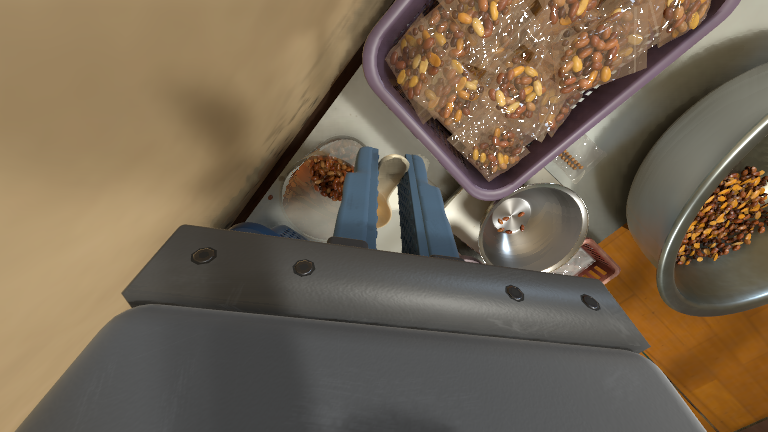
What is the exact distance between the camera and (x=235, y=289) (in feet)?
0.173

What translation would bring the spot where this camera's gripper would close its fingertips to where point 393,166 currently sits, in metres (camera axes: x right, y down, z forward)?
(0.002, 0.003, -0.018)

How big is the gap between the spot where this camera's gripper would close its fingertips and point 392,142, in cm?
29.3

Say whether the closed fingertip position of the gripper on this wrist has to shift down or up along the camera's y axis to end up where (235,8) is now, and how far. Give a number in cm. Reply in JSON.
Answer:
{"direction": "up", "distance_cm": 6.3}

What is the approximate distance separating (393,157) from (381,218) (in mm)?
149

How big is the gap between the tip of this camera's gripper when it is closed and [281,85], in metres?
0.151

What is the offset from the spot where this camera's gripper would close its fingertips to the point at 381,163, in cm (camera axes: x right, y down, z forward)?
(-0.4, 0.3, -2.4)

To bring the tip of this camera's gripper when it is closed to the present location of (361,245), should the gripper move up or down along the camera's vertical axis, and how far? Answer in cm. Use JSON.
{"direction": "down", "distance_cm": 3.6}

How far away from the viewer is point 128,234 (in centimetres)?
17.8

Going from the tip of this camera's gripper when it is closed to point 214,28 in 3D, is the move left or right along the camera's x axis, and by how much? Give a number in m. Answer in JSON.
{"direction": "left", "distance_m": 0.075}

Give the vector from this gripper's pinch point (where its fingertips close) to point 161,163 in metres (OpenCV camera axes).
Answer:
(-0.128, -0.002, 0.003)

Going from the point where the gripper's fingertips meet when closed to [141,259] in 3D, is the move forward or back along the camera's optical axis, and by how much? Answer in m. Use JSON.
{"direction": "forward", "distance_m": 0.081}

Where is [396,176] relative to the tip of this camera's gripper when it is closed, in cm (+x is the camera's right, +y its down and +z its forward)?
(0.4, 0.6, -0.7)

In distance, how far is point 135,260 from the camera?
22.1 centimetres

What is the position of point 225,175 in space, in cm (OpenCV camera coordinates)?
(-16.1, -4.1, 27.4)

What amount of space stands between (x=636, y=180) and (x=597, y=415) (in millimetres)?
521

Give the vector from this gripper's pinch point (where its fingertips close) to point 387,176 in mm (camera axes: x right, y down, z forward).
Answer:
(-1, 6, -2)

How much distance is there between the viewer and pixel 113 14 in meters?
0.076

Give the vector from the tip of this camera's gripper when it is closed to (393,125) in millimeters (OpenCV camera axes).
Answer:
(12, -113, 269)
